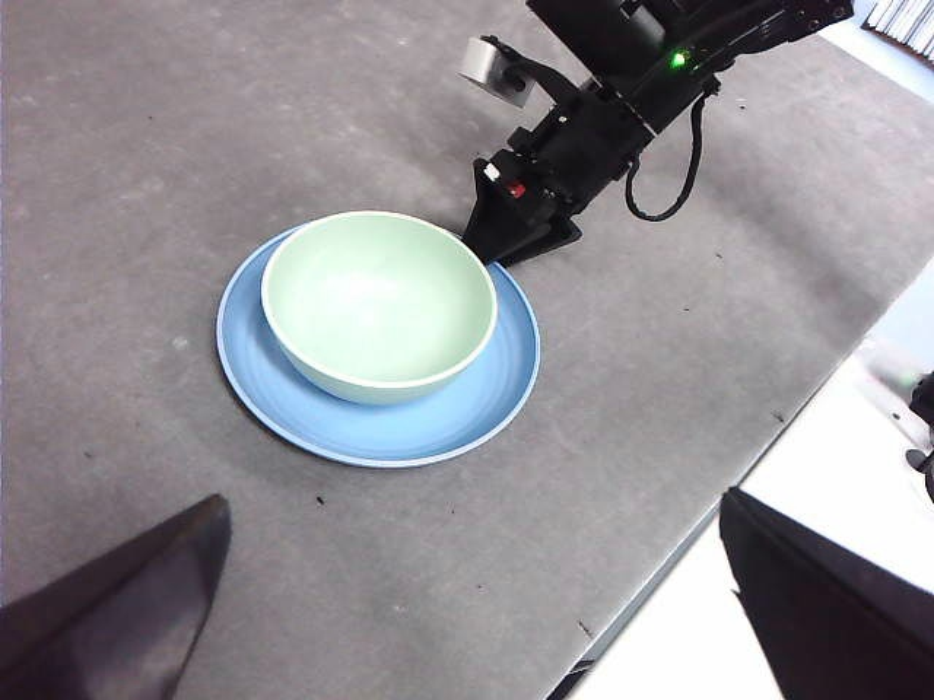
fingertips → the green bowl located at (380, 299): 13.3 in
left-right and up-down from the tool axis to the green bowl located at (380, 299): left by 2.7 in; down by 2.1 in
